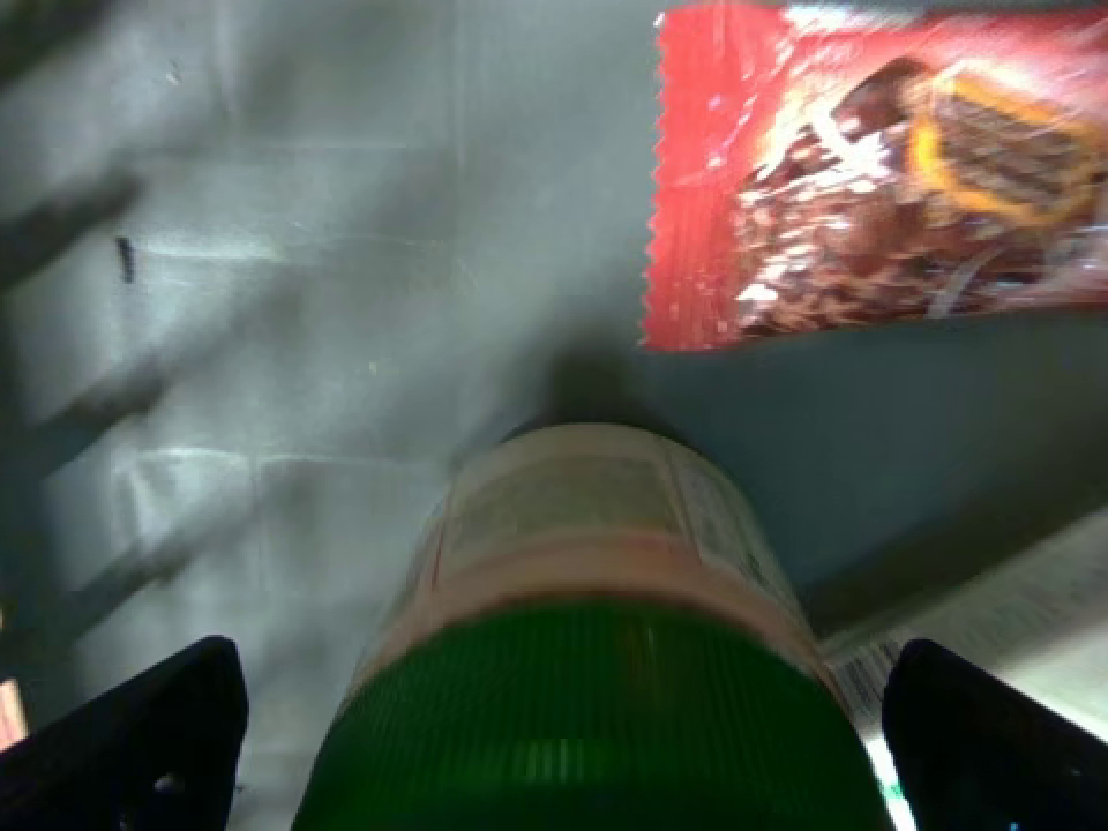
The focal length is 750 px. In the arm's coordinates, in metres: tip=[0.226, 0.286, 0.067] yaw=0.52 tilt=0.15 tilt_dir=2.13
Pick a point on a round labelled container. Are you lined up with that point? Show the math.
Round labelled container: pixel (592, 684)
Spot straight below the gripper: (557, 514)
Offset right in the image ≈ 0.004 m
Offset up in the image ≈ 0.019 m (as if seen from straight overhead; perspective puts the point's pixel below the landing spot)
Image right, in the arm's axes = (cos(yaw), sin(yaw)) = (cos(0.52), sin(0.52)) = (0.868, 0.497)
Image up, in the arm's axes = (-sin(yaw), cos(yaw)) = (-0.497, 0.868)
Move = offset right · image right + offset up · image up = 0.004 · (0.868, 0.497) + 0.019 · (-0.497, 0.868) = (-0.006, 0.018) m
Target = tip + move = (0.226, 0.286) + (-0.006, 0.018) = (0.220, 0.304) m
Distance to move = √((-0.006)² + 0.018²) = 0.019 m
Lined up (within 0.02 m)? 0.019 < 0.02, so yes
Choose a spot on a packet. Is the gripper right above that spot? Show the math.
Packet: pixel (931, 165)
Spot straight below the gripper: (557, 514)
Offset right in the image ≈ 0.054 m
Offset up in the image ≈ 0.064 m
Image right, in the arm's axes = (cos(yaw), sin(yaw)) = (cos(0.52), sin(0.52)) = (0.868, 0.497)
Image up, in the arm's axes = (-sin(yaw), cos(yaw)) = (-0.497, 0.868)
Move = offset right · image right + offset up · image up = 0.054 · (0.868, 0.497) + 0.064 · (-0.497, 0.868) = (0.015, 0.082) m
Target = tip + move = (0.226, 0.286) + (0.015, 0.082) = (0.241, 0.368) m
Distance to move = √(0.015² + 0.082²) = 0.083 m
Lined up (within 0.02 m)? 0.083 ≥ 0.02, so no
